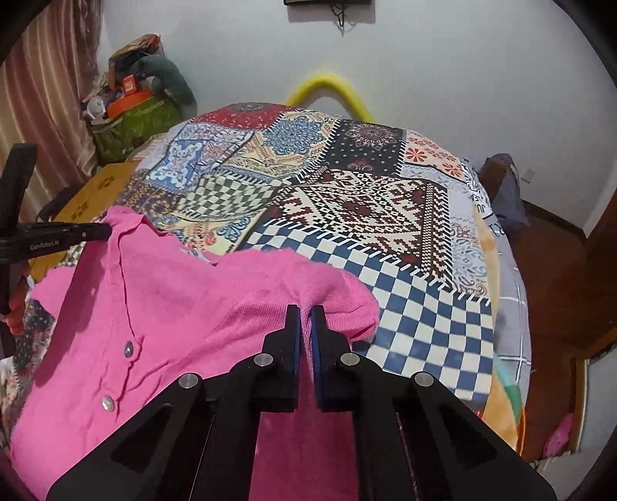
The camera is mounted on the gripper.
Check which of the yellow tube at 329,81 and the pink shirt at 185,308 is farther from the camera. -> yellow tube
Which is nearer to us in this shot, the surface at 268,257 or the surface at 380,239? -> surface at 268,257
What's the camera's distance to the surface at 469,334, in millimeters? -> 149
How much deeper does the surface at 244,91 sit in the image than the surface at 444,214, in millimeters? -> 841
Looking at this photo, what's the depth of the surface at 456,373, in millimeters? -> 131
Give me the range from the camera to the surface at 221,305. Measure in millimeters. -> 148
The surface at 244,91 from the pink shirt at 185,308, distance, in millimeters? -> 1419
